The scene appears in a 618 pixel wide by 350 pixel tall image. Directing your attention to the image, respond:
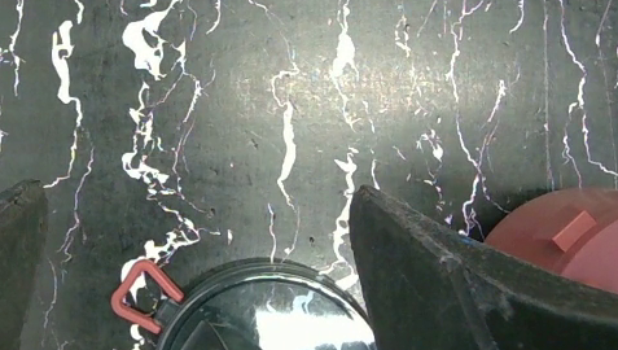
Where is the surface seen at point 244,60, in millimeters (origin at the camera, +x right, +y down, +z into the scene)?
(-41, -72, 348)

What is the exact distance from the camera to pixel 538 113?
0.38 m

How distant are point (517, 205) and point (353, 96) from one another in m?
0.12

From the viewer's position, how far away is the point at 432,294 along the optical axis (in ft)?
0.34

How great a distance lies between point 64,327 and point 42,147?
11.5cm

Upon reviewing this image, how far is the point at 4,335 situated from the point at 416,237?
0.09 metres

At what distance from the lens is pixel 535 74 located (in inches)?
14.77

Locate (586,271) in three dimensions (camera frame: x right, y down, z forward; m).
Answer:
(0.112, 0.039, 0.259)

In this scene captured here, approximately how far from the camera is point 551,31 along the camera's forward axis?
375 mm

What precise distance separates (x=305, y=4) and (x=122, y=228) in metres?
0.18

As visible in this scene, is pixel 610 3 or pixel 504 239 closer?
pixel 504 239

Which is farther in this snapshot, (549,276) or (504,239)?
(504,239)

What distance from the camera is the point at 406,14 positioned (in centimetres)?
36.1

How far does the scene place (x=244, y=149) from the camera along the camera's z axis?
351 mm

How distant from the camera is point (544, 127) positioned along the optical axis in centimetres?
37.8

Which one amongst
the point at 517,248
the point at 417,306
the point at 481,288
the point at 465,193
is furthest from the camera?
the point at 465,193

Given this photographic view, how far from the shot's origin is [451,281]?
0.10 meters

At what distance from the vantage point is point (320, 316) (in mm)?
363

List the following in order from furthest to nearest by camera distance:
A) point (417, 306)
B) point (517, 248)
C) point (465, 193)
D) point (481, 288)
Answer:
point (465, 193) → point (517, 248) → point (417, 306) → point (481, 288)

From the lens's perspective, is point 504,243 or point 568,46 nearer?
point 504,243

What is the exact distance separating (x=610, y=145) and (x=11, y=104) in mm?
378

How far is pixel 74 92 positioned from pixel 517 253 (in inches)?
10.54

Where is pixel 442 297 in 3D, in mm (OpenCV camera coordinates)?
(21, 20, 100)
